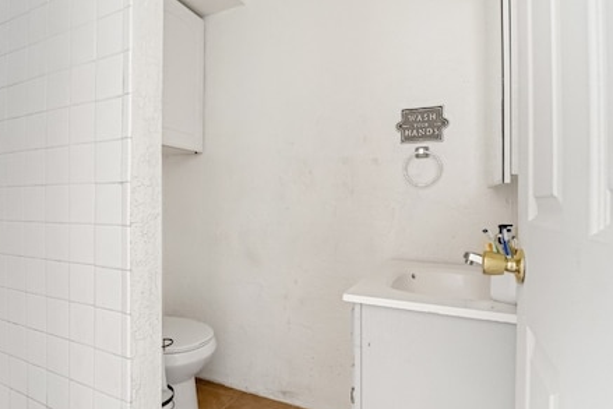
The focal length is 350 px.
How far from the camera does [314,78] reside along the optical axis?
1886 millimetres

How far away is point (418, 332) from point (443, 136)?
962 millimetres

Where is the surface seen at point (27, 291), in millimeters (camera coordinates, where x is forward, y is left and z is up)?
(1016, 882, -273)

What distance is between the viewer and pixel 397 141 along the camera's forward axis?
1.75m

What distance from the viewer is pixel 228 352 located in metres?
2.07

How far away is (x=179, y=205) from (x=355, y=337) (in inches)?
59.3

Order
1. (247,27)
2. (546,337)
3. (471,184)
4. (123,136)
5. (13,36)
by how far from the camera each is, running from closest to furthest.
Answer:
1. (546,337)
2. (123,136)
3. (13,36)
4. (471,184)
5. (247,27)

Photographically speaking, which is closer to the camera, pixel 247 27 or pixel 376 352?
pixel 376 352

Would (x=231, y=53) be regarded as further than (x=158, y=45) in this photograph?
Yes

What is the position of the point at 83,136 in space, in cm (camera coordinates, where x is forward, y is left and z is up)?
(92, 62, 19)

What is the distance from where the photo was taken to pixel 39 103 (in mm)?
999

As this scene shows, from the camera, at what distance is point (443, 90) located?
1.67m

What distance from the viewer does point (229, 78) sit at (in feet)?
6.73

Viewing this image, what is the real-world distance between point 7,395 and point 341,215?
1.52 m

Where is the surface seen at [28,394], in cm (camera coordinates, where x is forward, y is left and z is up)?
(102, 88, -60)

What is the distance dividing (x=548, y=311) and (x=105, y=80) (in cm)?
105

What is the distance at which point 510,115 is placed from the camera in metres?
1.10

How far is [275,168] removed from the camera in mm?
1958

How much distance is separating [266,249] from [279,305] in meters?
0.32

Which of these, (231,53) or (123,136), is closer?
(123,136)

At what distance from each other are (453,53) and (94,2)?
1.44m

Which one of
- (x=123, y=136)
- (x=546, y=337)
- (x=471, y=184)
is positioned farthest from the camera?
(x=471, y=184)

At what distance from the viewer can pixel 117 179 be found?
0.86 metres
